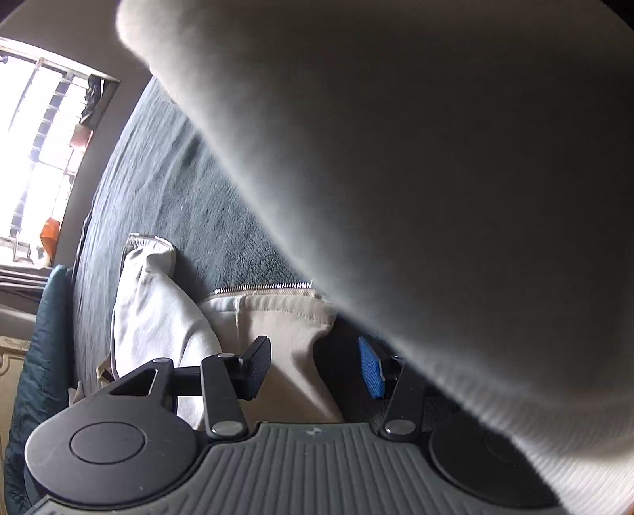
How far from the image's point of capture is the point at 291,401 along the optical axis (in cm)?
16.2

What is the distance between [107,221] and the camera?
0.651 m

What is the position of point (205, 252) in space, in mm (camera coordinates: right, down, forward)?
(-100, -19, 260)

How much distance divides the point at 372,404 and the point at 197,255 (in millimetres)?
207

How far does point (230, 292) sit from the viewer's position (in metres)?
0.223

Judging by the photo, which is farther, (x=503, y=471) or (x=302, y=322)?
(x=302, y=322)

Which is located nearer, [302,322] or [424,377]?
[424,377]

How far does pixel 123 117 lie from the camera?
1.408 meters

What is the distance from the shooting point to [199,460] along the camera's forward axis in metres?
0.048

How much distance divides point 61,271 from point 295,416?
153.6cm

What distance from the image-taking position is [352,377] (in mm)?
159

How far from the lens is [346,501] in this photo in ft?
0.129

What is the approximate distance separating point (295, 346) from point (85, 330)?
86.0cm

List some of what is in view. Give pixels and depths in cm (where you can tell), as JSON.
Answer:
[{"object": "window", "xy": [40, 151]}, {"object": "teal pillow", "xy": [44, 341]}, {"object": "jacket", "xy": [277, 329], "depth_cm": 18.8}, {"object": "large blurred pale fabric", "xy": [436, 178]}]

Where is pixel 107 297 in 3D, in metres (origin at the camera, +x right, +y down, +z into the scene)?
(-0.436, 0.051, 0.512)

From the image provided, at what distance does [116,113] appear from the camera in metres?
1.372

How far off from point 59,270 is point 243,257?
146.1 cm

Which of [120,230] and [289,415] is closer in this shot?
[289,415]
